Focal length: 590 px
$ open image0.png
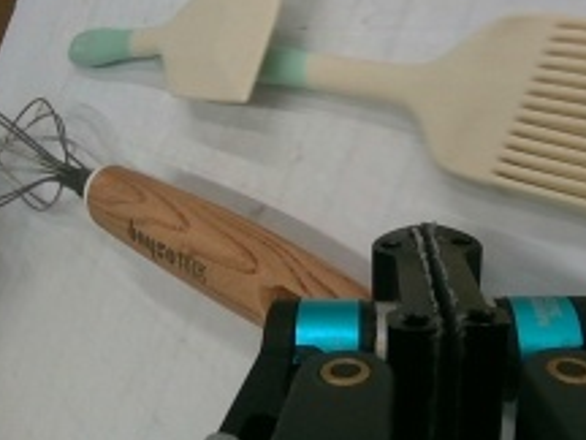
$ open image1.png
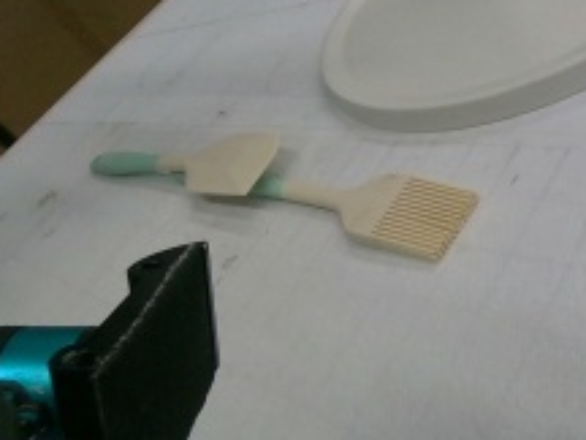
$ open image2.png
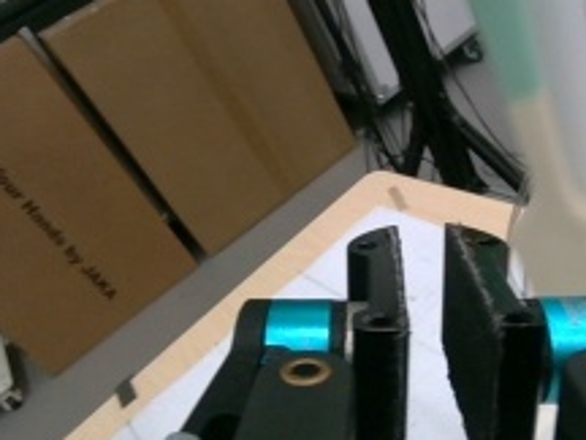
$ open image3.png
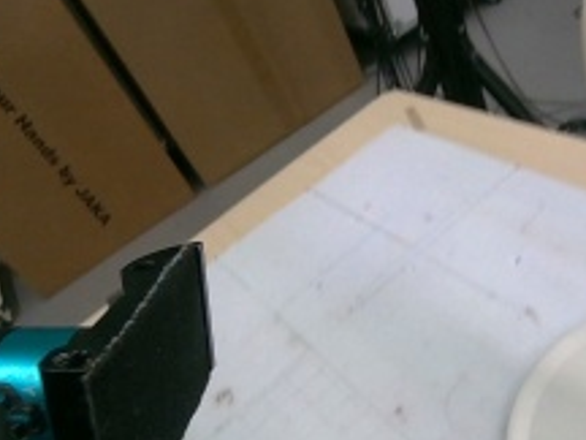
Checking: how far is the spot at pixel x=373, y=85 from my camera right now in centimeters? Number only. 235.6
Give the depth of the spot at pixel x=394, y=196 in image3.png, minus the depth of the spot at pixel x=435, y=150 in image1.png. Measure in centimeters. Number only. 35.4
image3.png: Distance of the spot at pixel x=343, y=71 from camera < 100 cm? no
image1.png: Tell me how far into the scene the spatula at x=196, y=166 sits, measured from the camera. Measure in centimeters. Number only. 31.2
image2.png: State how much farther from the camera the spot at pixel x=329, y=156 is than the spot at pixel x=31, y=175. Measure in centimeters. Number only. 44.4
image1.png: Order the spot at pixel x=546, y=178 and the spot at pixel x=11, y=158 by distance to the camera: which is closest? spot at pixel x=546, y=178
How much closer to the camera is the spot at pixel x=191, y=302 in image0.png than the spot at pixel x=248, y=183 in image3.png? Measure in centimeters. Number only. 198.4
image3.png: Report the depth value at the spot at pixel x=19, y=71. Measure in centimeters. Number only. 186.7
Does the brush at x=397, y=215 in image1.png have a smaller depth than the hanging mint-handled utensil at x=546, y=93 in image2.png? no
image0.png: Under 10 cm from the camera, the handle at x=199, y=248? no
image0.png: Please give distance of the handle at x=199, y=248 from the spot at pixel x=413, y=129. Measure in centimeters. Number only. 5.6
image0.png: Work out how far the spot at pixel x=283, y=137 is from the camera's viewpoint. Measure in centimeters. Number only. 16.0
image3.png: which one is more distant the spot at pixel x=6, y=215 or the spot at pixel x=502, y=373 spot at pixel x=6, y=215
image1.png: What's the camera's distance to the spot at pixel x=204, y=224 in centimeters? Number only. 29.9
